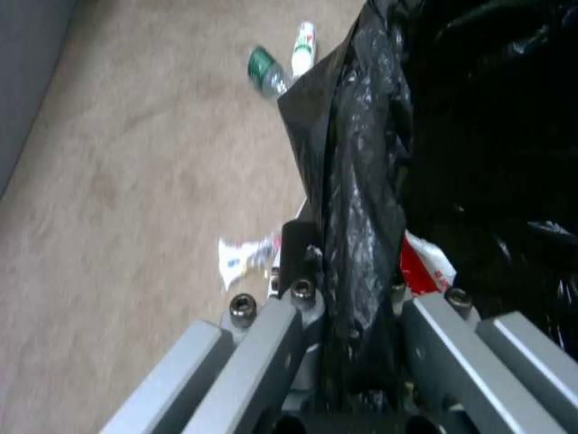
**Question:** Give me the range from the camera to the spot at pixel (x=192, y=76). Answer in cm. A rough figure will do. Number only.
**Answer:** 67

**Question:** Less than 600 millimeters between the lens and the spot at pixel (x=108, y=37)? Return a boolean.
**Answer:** False

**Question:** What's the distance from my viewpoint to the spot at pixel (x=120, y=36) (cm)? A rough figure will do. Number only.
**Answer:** 77

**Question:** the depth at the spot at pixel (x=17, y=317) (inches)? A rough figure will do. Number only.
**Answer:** 18

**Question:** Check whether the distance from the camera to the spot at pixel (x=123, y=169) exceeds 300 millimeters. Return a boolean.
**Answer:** True

